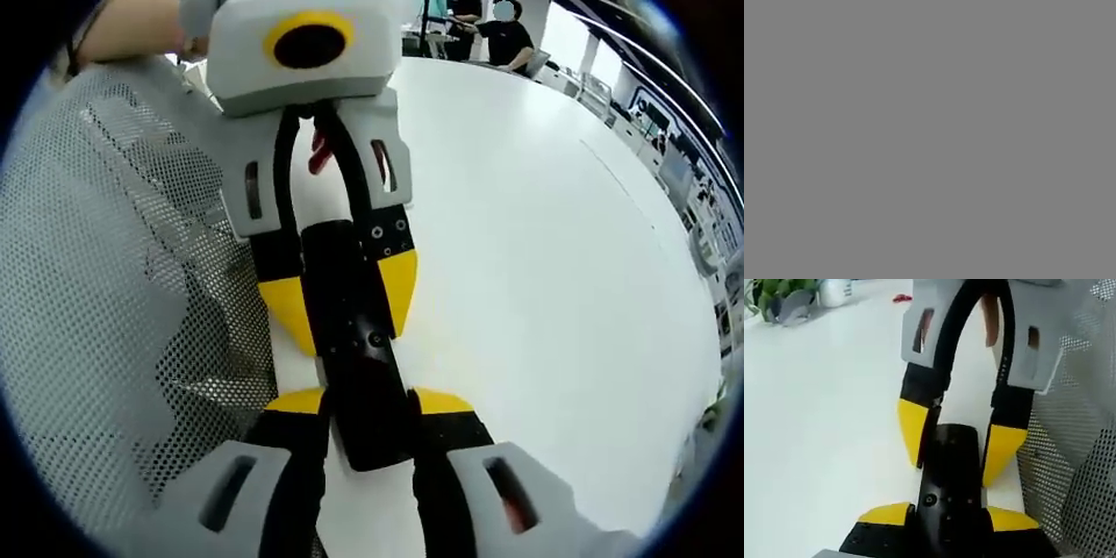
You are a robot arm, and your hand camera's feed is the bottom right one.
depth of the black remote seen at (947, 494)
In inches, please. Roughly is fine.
5
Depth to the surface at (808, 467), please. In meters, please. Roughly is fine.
0.16
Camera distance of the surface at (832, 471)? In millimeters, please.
156
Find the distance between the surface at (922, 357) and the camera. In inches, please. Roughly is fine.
5
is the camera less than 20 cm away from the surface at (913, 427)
Yes
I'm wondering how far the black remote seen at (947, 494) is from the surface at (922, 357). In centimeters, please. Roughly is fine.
8
